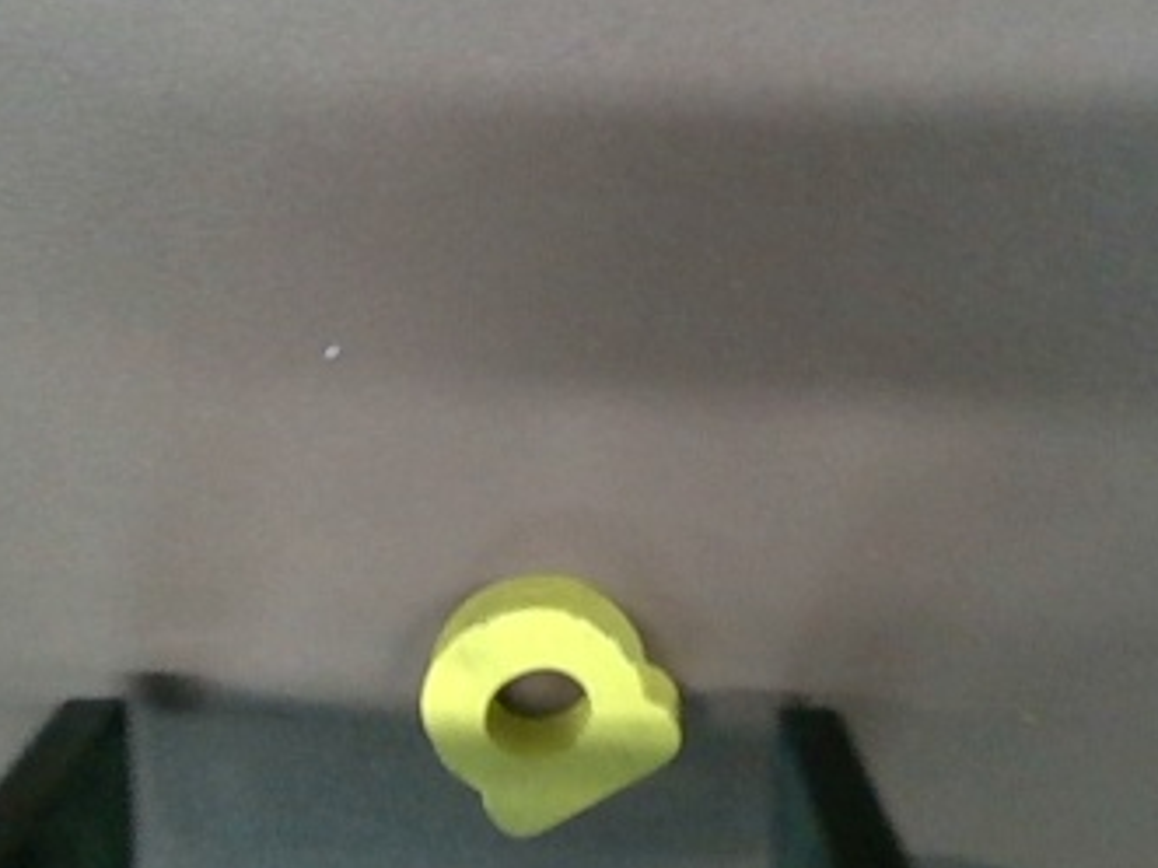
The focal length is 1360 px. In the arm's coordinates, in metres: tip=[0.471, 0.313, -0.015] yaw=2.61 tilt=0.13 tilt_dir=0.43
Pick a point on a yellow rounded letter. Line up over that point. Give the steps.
Yellow rounded letter: pixel (544, 705)
Going straight down, the gripper lands at: (461, 760)
Offset right in the picture ≈ 0.011 m
Offset up in the picture ≈ 0.012 m
Picture right, in the arm's axes = (cos(yaw), sin(yaw)) = (cos(2.61), sin(2.61)) = (-0.862, 0.507)
Picture up, in the arm's axes = (-sin(yaw), cos(yaw)) = (-0.507, -0.862)
Move = offset right · picture right + offset up · picture up = 0.011 · (-0.862, 0.507) + 0.012 · (-0.507, -0.862) = (-0.016, -0.005) m
Goal = tip + move = (0.471, 0.313) + (-0.016, -0.005) = (0.455, 0.308) m
Length of the move = √((-0.016)² + (-0.005)²) = 0.017 m
Lined up before moving (within 0.02 m)? 0.017 < 0.02, so yes
